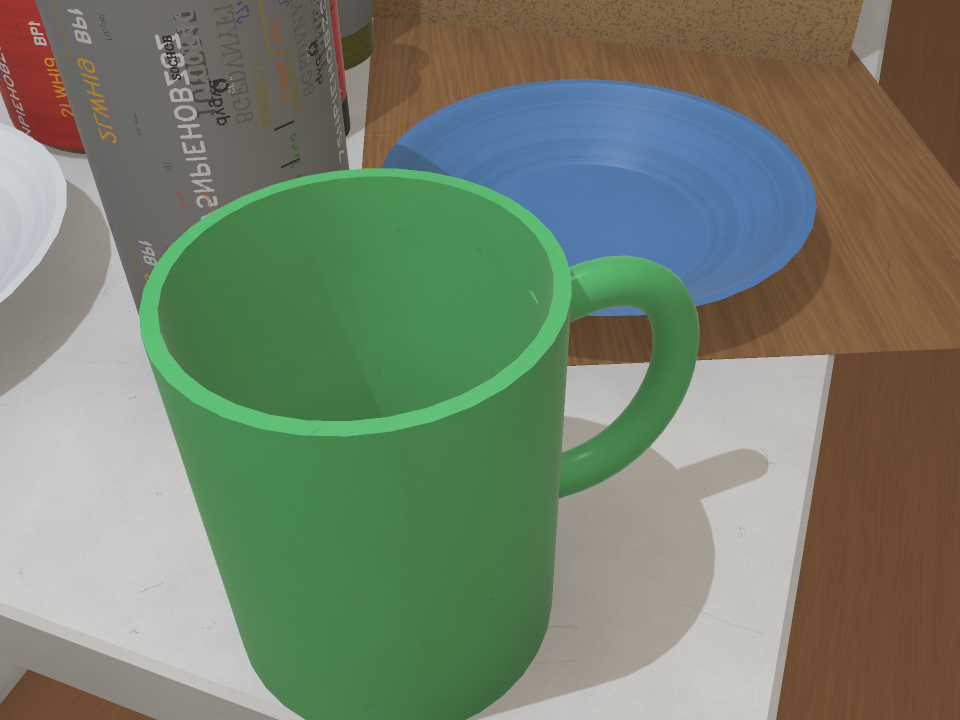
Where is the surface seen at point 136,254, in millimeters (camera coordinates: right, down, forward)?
(-88, -27, 247)

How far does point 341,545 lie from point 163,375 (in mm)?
39

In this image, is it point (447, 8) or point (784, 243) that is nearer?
point (784, 243)

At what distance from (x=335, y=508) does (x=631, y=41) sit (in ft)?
1.14

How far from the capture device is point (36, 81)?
1.149 ft

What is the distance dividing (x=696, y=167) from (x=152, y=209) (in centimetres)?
19.5

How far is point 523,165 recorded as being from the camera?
1.161 ft

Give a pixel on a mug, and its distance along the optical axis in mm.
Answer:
(409, 504), 150 mm

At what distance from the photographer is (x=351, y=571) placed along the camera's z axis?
0.16 meters

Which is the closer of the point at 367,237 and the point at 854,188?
the point at 367,237

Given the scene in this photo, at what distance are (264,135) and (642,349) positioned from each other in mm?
127

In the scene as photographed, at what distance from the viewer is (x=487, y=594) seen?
0.579 feet

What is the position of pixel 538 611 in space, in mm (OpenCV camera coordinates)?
(12, 53, 202)

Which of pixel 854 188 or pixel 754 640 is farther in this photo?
pixel 854 188

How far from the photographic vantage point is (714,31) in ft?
1.40

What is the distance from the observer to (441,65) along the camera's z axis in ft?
1.40

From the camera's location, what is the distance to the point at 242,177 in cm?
22.8

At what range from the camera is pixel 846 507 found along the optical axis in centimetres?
127.2
